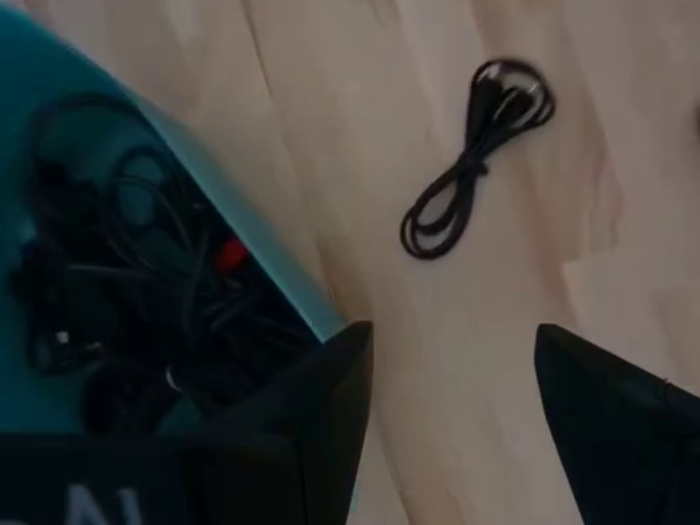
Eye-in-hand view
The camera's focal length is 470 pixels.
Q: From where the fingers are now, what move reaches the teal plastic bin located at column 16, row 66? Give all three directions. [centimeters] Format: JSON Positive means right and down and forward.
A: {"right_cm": -20.1, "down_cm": -6.9, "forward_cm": 14.2}
